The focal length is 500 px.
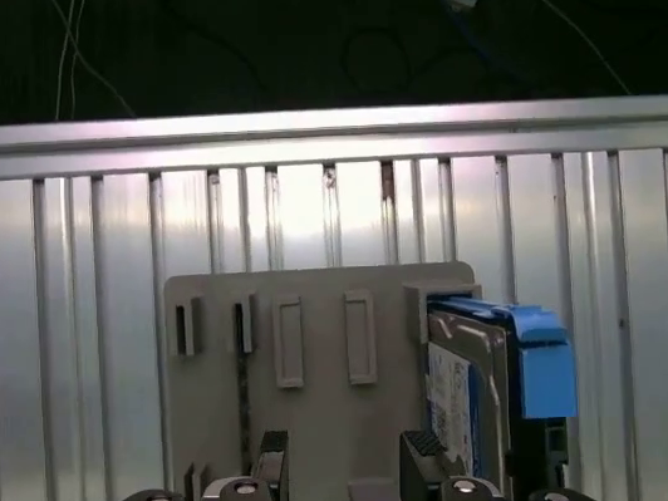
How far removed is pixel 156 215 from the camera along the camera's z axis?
0.340m

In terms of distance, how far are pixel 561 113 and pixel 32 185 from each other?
1.211 ft

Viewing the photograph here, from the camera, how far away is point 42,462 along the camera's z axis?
1.062 ft

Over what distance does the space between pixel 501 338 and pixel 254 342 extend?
0.171 metres

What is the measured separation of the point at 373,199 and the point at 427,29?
0.992 meters

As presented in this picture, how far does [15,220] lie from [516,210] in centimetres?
34.4

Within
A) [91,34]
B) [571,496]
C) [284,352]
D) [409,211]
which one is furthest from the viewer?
[91,34]

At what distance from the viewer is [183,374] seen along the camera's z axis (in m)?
0.326

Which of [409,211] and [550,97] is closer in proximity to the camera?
[409,211]

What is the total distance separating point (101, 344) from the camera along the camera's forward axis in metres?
0.331

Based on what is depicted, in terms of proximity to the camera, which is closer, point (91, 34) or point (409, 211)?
point (409, 211)

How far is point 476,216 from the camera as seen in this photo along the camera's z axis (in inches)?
13.76

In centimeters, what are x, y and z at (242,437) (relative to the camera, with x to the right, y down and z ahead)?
(-6.0, 12.3, 32.2)

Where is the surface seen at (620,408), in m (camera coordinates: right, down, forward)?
(0.199, 0.110, 0.348)

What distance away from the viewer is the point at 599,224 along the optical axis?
13.93 inches

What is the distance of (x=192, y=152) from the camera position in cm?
34.0

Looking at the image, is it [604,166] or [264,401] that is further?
[604,166]

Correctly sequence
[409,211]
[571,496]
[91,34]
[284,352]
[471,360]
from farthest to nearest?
[91,34]
[409,211]
[284,352]
[471,360]
[571,496]

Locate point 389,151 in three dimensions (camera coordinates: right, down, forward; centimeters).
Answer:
(3.8, -6.8, 34.8)

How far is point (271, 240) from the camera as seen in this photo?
13.51 inches

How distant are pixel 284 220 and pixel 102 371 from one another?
16.1 cm

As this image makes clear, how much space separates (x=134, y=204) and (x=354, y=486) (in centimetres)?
24.0

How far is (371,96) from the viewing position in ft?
3.859
